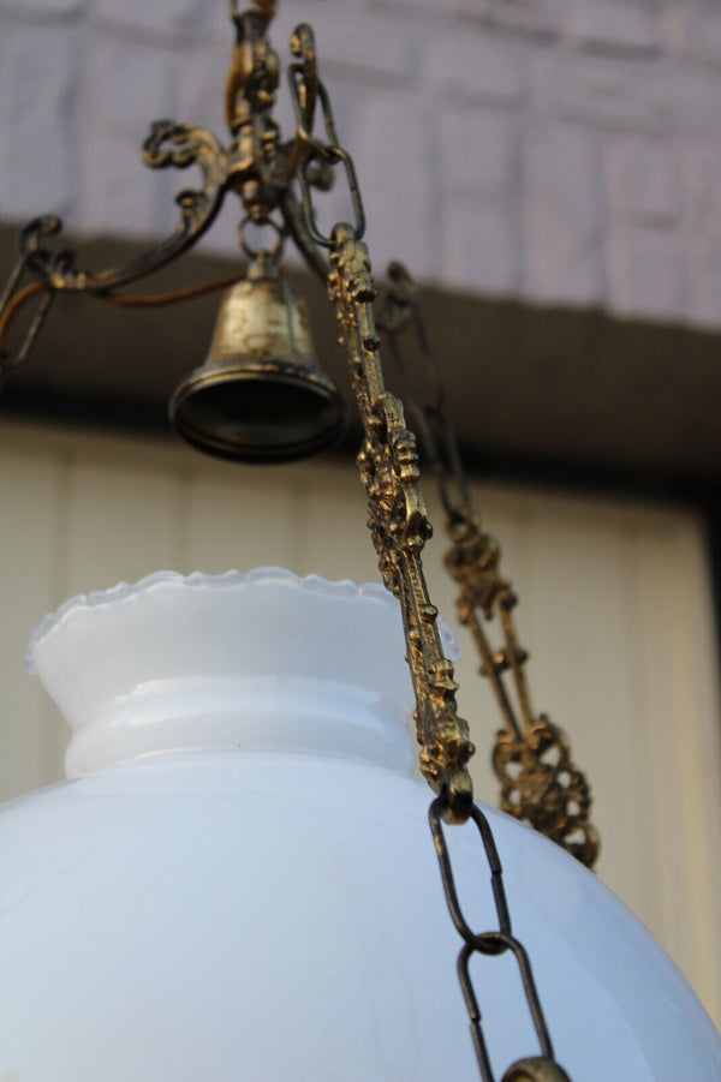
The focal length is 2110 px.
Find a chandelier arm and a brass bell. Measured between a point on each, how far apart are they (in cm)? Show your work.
Chandelier arm: pixel (168, 247), depth ~ 55.1 cm
Brass bell: pixel (258, 380), depth ~ 55.5 cm
Gap across the image ~ 4.1 cm
Depth gap = 55.5 - 55.1 = 0.4 cm
Straight-line distance = sqrt(gap across the image**2 + depth gap**2) = sqrt(4.1**2 + 0.4**2) = 4.1 cm
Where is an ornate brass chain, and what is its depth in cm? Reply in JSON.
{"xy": [489, 599], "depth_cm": 58.0}
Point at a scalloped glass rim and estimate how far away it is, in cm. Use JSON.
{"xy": [224, 581], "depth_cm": 45.9}
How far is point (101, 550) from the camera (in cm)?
76.6
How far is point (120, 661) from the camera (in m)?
0.466
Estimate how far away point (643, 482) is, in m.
0.833
